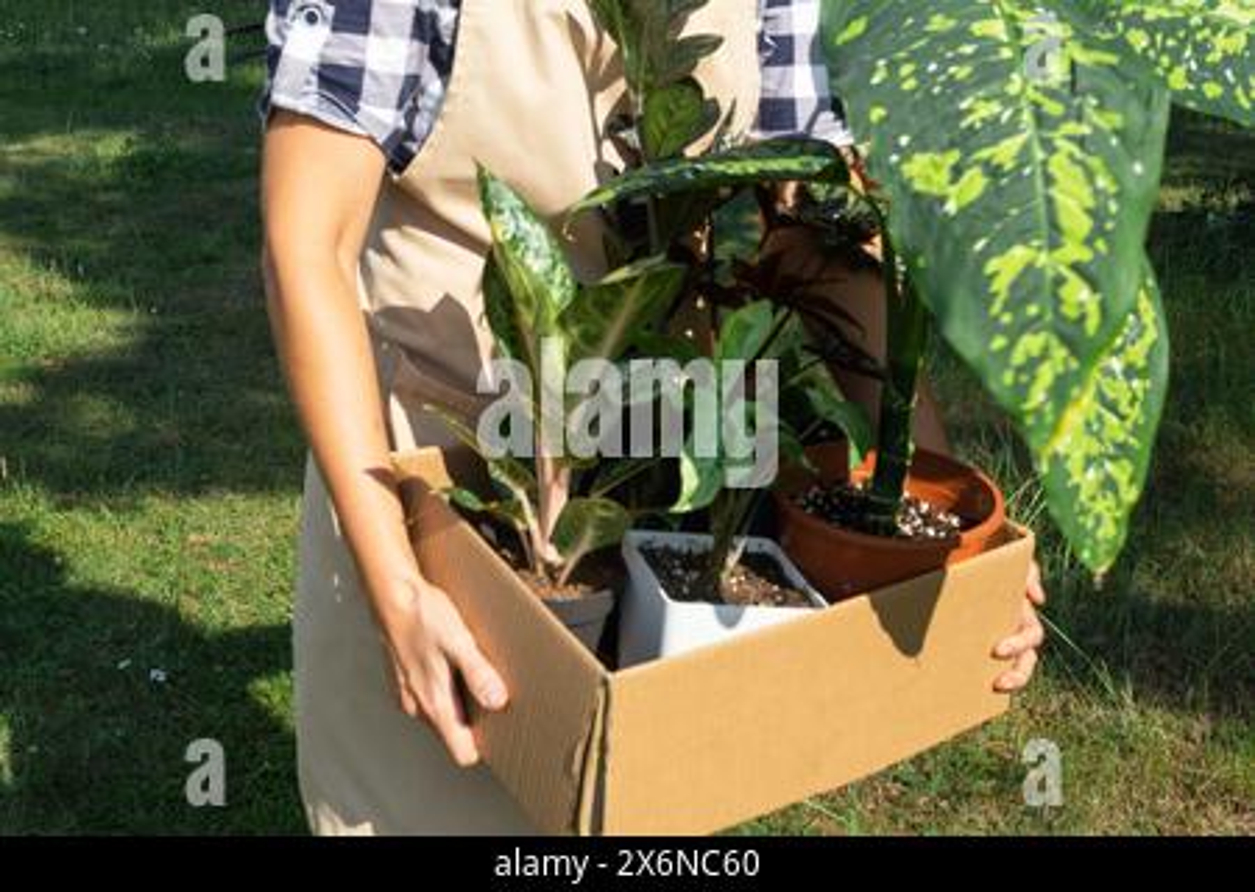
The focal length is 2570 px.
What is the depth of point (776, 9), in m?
2.091
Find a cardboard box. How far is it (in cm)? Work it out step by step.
Pixel: (720, 689)
Edge pixels: (508, 684), (1005, 701)
Apparent size = sqrt((1005 - 508)^2 + (701 - 684)^2) = 497 px
Physical size: about 34.1 cm
Depth = focal length * physical size / apparent size = 2570 * 34.1 / 497 = 176.3 cm
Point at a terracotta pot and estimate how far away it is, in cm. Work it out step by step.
Pixel: (879, 553)
Edge pixels: (782, 539), (1005, 508)
Apparent size = sqrt((1005 - 782)^2 + (539 - 508)^2) = 225 px
Physical size: about 16.3 cm
Depth = focal length * physical size / apparent size = 2570 * 16.3 / 225 = 186.2 cm
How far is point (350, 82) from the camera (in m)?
1.894
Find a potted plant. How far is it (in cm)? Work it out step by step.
Pixel: (542, 405)
Edge pixels: (503, 182), (581, 639)
Apparent size = sqrt((581 - 503)^2 + (639 - 182)^2) = 464 px
Physical size: about 33.5 cm
Depth = focal length * physical size / apparent size = 2570 * 33.5 / 464 = 185.5 cm
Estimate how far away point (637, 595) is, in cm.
185.7
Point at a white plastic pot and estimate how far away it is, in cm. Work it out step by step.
Pixel: (690, 620)
Edge pixels: (623, 609), (812, 589)
Apparent size = sqrt((812 - 623)^2 + (609 - 589)^2) = 190 px
Physical size: about 13.4 cm
Depth = focal length * physical size / apparent size = 2570 * 13.4 / 190 = 181.3 cm
